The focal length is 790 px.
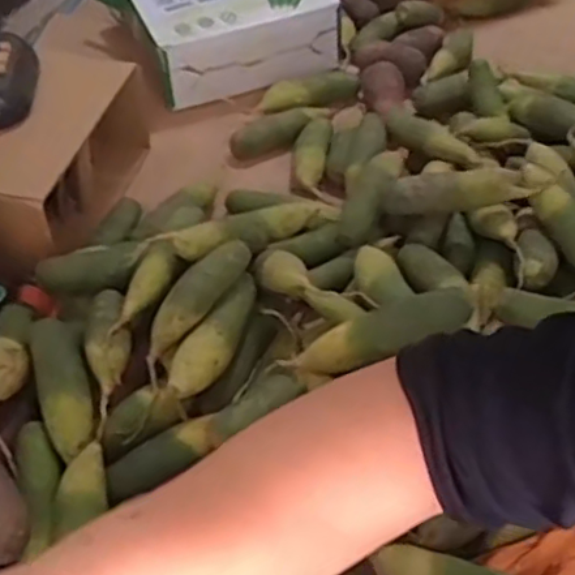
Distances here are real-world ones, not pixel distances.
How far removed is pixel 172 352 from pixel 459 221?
48.0 centimetres

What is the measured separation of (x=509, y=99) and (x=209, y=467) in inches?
48.87

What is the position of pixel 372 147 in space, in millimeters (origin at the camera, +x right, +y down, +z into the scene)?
(146, -241, 1346)

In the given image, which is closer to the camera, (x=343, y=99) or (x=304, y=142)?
(x=304, y=142)

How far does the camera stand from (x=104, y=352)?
0.960 m

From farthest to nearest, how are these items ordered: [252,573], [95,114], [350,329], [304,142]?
1. [304,142]
2. [95,114]
3. [350,329]
4. [252,573]

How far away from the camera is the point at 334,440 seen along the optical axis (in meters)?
0.331

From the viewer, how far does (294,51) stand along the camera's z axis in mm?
1513

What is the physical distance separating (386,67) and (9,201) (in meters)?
0.748

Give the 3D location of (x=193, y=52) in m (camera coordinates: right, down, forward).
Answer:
(-0.172, -0.431, 1.442)

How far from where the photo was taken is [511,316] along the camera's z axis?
985 mm

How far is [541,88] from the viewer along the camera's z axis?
4.731 ft

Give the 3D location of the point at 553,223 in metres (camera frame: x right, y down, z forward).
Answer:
(0.383, -0.092, 1.115)

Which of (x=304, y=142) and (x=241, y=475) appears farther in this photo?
(x=304, y=142)

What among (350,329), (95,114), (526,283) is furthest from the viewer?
(95,114)

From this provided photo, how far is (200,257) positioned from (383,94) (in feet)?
1.989

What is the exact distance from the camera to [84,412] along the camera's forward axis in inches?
36.14

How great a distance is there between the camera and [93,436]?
0.920 meters

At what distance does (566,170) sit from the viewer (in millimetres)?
1135

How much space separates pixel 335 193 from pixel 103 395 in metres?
0.578

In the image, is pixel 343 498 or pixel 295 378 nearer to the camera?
pixel 343 498

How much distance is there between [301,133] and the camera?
1.362 m

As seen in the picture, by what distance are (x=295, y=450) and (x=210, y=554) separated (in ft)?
0.179
